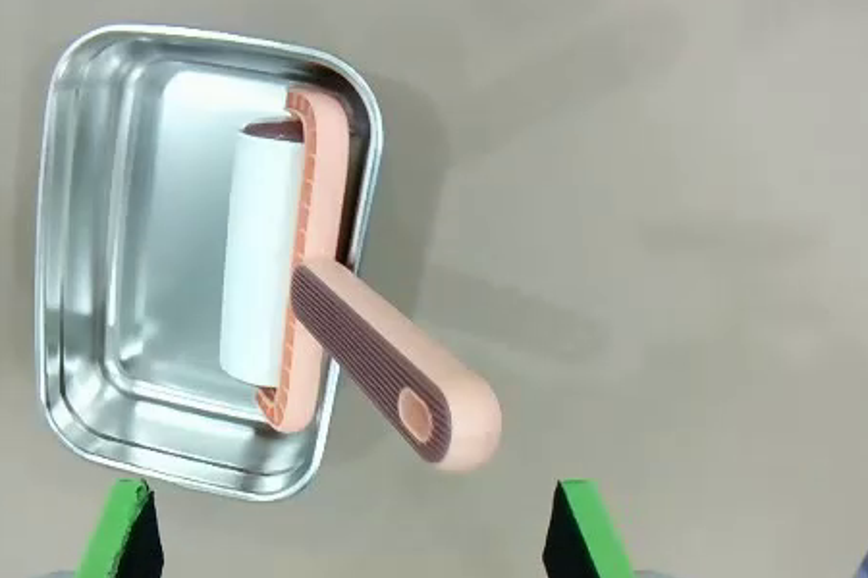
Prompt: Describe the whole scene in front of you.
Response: A shiny metal tray sits on a plain greyish surface, with a pink roller that has a white cylinder resting in it. The roller's handle sticks out over the tray's edge. My two green-and-black gripper fingers are open at the bottom of the view.

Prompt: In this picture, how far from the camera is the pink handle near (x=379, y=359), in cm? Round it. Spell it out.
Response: nineteen centimetres

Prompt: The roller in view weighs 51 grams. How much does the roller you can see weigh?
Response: 51 grams

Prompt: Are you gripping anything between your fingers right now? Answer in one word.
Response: No

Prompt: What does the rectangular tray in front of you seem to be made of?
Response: Shiny metal, likely stainless steel

